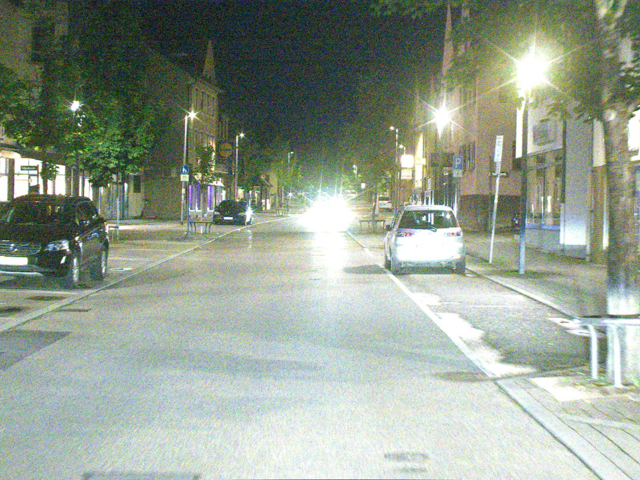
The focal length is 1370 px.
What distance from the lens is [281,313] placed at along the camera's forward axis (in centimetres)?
2019

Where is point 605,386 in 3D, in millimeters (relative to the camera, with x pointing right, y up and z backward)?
(2466, -1256, -11821)

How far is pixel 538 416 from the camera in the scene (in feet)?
34.1

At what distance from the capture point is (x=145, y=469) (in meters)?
8.25

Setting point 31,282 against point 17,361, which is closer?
point 17,361

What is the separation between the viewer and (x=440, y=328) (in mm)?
17840

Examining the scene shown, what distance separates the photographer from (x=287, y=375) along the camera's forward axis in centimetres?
1302

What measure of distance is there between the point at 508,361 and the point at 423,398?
10.2 ft

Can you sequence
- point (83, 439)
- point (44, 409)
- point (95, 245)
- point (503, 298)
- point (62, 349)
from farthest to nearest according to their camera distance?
point (95, 245), point (503, 298), point (62, 349), point (44, 409), point (83, 439)

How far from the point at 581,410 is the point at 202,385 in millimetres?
3463

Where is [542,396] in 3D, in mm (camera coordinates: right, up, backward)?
(1859, -1296, -11446)

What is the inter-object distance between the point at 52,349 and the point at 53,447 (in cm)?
637

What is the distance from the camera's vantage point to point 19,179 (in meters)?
62.3

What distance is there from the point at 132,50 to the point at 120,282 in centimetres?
2161

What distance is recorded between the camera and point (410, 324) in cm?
1828

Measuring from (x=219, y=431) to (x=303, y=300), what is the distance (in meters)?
12.9

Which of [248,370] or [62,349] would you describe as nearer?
[248,370]

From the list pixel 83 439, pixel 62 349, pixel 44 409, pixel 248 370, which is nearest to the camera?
pixel 83 439

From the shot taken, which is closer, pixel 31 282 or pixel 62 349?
pixel 62 349

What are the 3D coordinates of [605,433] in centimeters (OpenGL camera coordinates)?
(198, -133, -947)

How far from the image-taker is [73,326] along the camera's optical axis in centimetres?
1826

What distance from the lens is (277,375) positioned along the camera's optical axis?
42.9 feet

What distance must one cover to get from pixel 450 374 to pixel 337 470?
5.17m
